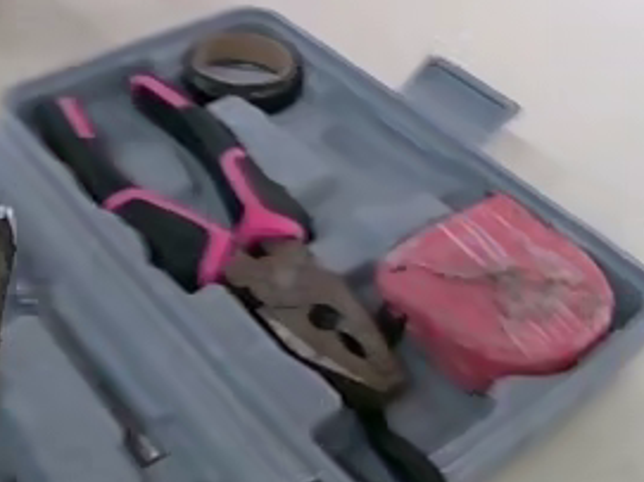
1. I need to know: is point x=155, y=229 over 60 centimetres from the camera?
nope
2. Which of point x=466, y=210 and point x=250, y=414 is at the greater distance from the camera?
point x=466, y=210
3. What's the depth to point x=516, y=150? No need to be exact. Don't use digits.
thirty-four centimetres
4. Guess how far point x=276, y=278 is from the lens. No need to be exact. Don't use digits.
twenty-six centimetres
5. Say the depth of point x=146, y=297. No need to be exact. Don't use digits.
twenty-five centimetres
